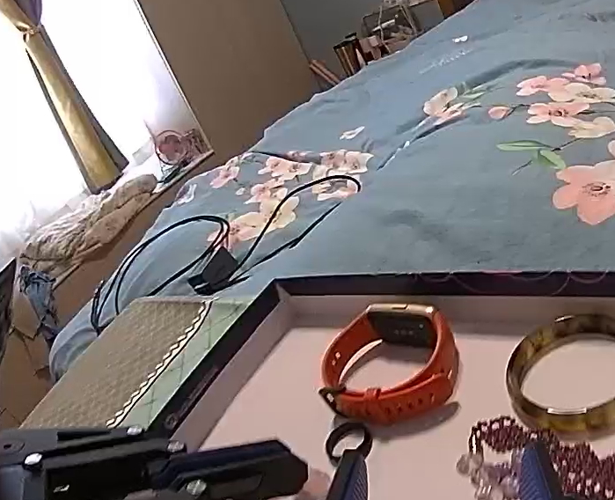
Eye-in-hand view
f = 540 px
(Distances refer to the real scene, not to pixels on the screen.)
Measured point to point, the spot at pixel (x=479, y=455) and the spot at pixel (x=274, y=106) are 277 centimeters apart.
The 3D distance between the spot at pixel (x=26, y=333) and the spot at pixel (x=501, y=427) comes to 211 centimeters.
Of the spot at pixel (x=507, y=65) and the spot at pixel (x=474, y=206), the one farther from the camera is the spot at pixel (x=507, y=65).
